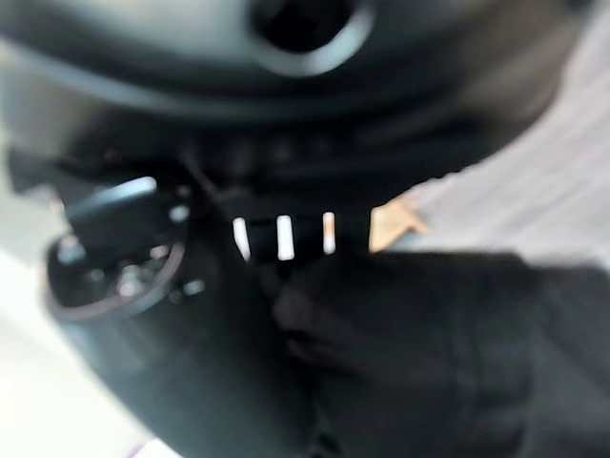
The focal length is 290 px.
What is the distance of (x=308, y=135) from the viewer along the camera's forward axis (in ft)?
0.205

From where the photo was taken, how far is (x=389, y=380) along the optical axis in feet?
0.286

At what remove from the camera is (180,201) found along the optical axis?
0.064m

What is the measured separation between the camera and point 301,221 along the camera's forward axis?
126mm

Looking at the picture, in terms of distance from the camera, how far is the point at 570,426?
7.7 centimetres

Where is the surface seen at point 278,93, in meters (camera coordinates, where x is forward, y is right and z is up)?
(0.054, -0.005, 0.027)

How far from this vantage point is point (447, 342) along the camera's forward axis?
0.089 metres

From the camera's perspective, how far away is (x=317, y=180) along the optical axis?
0.077 m

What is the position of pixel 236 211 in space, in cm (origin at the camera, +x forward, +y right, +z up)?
(8.7, -2.0, 0.8)

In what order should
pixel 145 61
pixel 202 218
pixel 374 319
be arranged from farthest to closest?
pixel 374 319 → pixel 202 218 → pixel 145 61

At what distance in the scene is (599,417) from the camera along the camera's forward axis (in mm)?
77

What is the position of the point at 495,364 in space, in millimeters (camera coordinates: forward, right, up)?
(85, 56, -37)

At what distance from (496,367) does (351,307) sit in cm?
4.5

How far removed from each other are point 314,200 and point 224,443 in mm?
69

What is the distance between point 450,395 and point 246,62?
9.8 cm

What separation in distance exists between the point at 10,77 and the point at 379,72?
6.3cm

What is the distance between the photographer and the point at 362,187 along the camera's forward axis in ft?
0.269

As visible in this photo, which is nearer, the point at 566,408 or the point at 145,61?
the point at 145,61

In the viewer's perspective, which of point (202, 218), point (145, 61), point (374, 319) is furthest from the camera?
point (374, 319)

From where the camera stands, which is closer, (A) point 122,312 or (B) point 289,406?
(A) point 122,312

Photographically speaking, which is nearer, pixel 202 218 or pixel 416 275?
pixel 202 218
